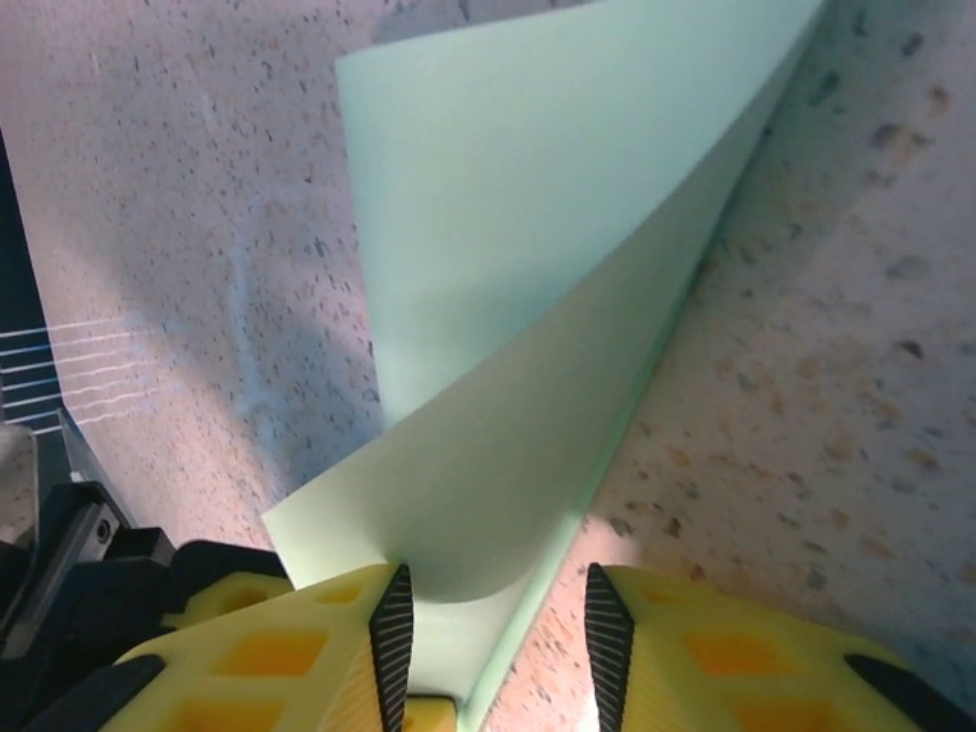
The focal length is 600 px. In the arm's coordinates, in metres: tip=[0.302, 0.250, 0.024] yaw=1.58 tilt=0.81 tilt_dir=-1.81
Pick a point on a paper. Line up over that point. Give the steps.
Paper: pixel (504, 305)
Going straight down, the gripper lands at: (559, 556)
Error right in the image ≈ -0.015 m
Error up in the image ≈ 0.041 m
Image right, in the arm's axes = (cos(yaw), sin(yaw)) = (cos(1.58), sin(1.58)) = (-0.009, 1.000)
Image up, in the arm's axes = (-sin(yaw), cos(yaw)) = (-1.000, -0.009)
Move = error right × image right + error up × image up = -0.015 × (-0.009, 1.000) + 0.041 × (-1.000, -0.009) = (-0.041, -0.015) m
Goal = tip + move = (0.302, 0.250) + (-0.041, -0.015) = (0.261, 0.235) m
Length of the move = √((-0.041)² + (-0.015)²) = 0.044 m
Lined up before the move (within 0.02 m)? 0.044 ≥ 0.02, so no
